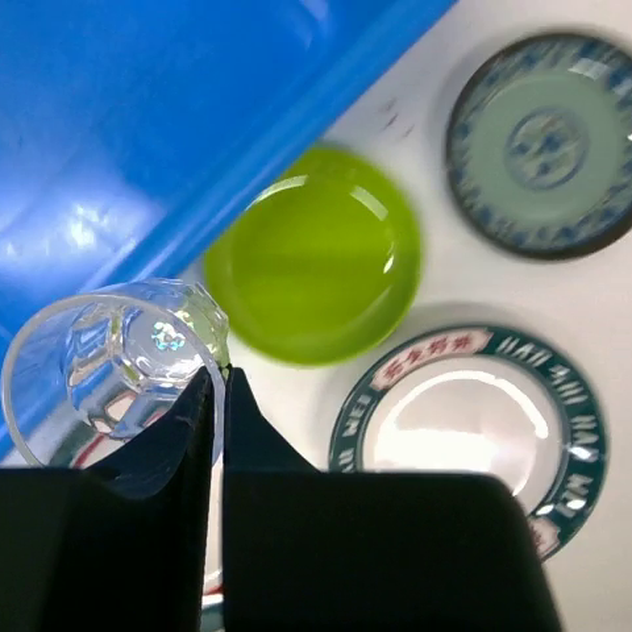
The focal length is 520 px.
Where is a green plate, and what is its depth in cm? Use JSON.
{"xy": [314, 277], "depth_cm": 36.9}
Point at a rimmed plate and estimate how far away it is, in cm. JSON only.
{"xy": [469, 398], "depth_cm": 38.1}
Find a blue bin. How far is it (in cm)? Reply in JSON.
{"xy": [15, 157], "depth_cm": 35.8}
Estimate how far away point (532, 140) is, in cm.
35.2
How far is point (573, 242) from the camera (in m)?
0.36
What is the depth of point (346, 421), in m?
0.37
